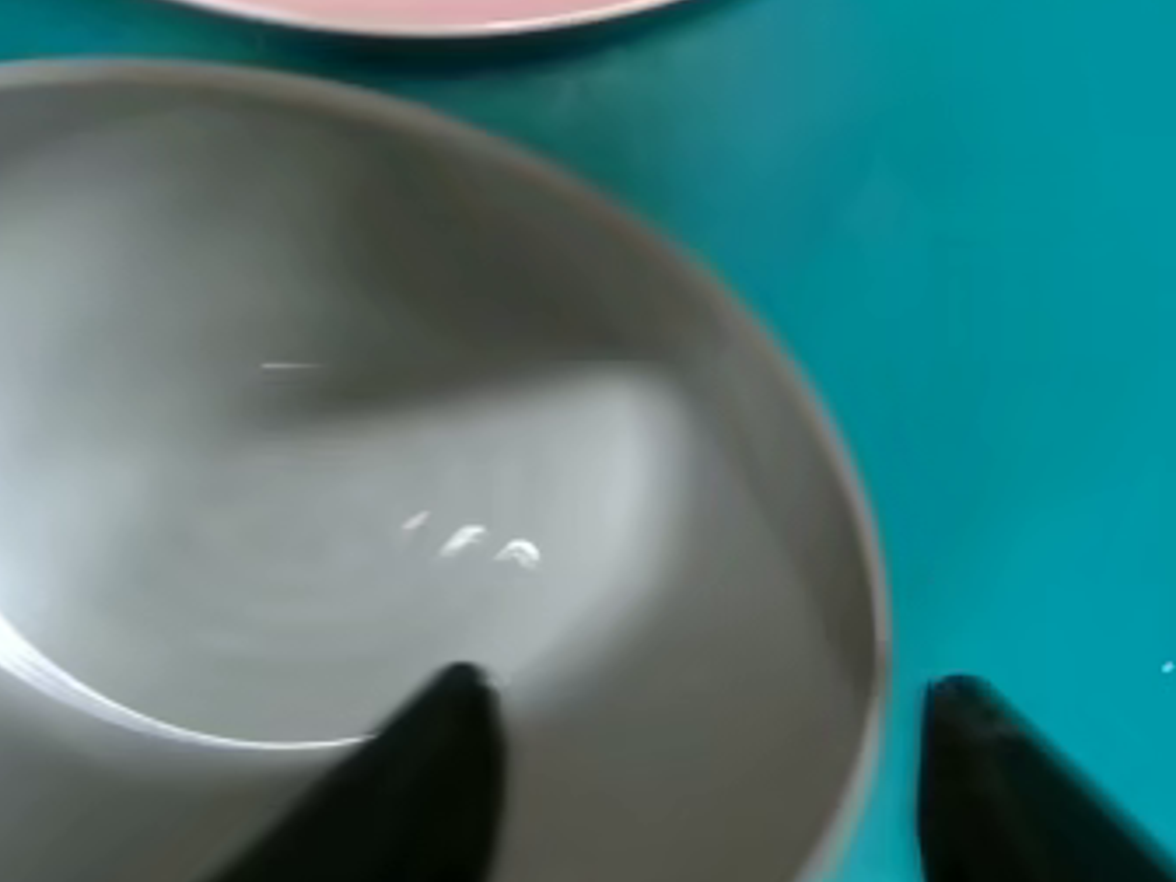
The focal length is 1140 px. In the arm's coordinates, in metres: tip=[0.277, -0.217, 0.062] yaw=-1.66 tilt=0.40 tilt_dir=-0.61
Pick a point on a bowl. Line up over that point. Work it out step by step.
Bowl: at (169, 404)
Spot straight below the gripper: (612, 517)
Error right in the picture ≈ -0.056 m
Error up in the picture ≈ 0.018 m
Picture right, in the arm's axes = (cos(yaw), sin(yaw)) = (cos(-1.66), sin(-1.66)) = (-0.089, -0.996)
Picture up, in the arm's axes = (-sin(yaw), cos(yaw)) = (0.996, -0.089)
Move = error right · picture right + error up · picture up = -0.056 · (-0.089, -0.996) + 0.018 · (0.996, -0.089) = (0.023, 0.054) m
New position = tip + move = (0.277, -0.217) + (0.023, 0.054) = (0.300, -0.163) m
Distance to move = √(0.023² + 0.054²) = 0.059 m
Lined up already (within 0.02 m)? 0.059 ≥ 0.02, so no
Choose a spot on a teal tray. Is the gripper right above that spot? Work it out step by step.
Teal tray: at (1065, 145)
Spot straight below the gripper: (612, 517)
Error right in the picture ≈ 0.068 m
Error up in the picture ≈ 0.052 m
Picture right, in the arm's axes = (cos(yaw), sin(yaw)) = (cos(-1.66), sin(-1.66)) = (-0.089, -0.996)
Picture up, in the arm's axes = (-sin(yaw), cos(yaw)) = (0.996, -0.089)
Move = error right · picture right + error up · picture up = 0.068 · (-0.089, -0.996) + 0.052 · (0.996, -0.089) = (0.046, -0.072) m
New position = tip + move = (0.277, -0.217) + (0.046, -0.072) = (0.323, -0.289) m
Distance to move = √(0.046² + (-0.072)²) = 0.085 m
Lined up (within 0.02 m)? 0.085 ≥ 0.02, so no
